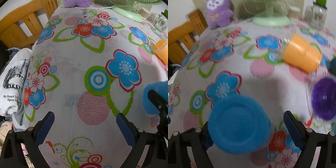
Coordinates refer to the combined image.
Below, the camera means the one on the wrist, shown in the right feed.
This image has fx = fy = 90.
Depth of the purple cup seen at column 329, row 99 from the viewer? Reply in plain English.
It's 101 mm away.
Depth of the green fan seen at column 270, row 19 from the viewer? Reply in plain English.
It's 289 mm away.
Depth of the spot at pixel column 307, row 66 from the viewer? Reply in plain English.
It's 142 mm away.
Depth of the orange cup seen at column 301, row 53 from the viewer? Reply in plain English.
It's 133 mm away.
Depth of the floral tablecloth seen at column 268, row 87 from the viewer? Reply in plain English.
It's 164 mm away.
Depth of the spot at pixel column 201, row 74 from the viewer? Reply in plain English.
It's 207 mm away.
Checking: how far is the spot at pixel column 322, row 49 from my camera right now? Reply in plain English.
205 mm from the camera.
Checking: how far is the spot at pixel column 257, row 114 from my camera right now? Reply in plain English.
Approximately 65 mm.
